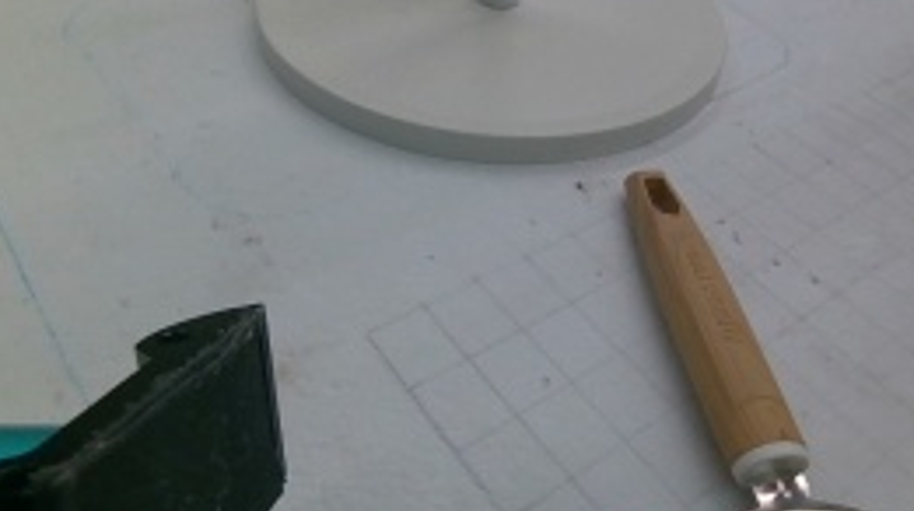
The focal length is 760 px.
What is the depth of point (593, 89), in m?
0.306
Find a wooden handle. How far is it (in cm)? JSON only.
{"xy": [758, 439], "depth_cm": 19.2}
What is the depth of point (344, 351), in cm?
21.8
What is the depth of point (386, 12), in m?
0.327
